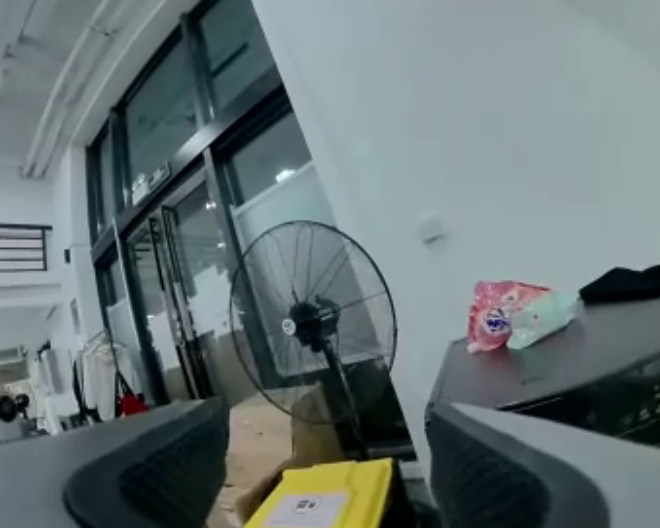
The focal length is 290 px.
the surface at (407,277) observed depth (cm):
124.1
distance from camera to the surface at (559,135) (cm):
93.5
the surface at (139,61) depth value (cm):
268.8
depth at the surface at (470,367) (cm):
59.1
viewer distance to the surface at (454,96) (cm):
111.8
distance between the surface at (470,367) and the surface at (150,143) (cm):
336.1
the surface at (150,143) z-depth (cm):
266.6
